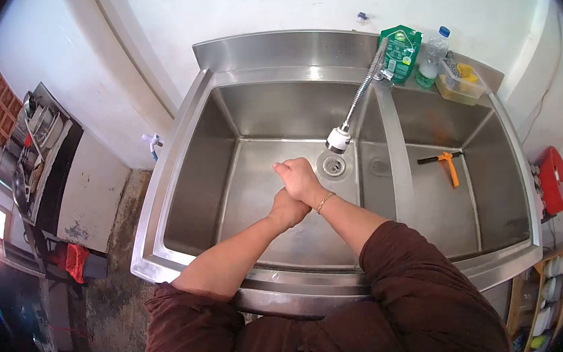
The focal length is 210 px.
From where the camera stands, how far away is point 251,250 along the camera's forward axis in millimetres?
331

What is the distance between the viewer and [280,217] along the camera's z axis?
0.38m

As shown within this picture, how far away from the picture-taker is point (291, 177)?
15.39 inches

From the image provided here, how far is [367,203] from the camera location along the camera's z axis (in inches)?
25.37

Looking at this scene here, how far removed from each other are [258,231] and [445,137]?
37.07 inches

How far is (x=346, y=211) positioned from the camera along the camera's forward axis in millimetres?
339

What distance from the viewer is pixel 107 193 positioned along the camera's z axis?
1341 mm

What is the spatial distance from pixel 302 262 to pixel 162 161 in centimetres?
58.3

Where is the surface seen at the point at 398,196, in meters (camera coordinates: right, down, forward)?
(0.248, 0.045, 0.388)

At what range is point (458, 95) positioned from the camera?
0.42 meters

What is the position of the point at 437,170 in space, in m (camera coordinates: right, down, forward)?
(0.642, -0.018, 0.677)

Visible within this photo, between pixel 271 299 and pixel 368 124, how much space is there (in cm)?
60.3

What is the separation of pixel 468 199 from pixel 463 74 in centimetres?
50.6

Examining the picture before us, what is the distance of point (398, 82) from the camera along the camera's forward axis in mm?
514

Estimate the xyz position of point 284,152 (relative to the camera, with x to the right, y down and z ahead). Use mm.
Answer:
(13, -95, 828)

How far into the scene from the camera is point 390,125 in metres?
0.45
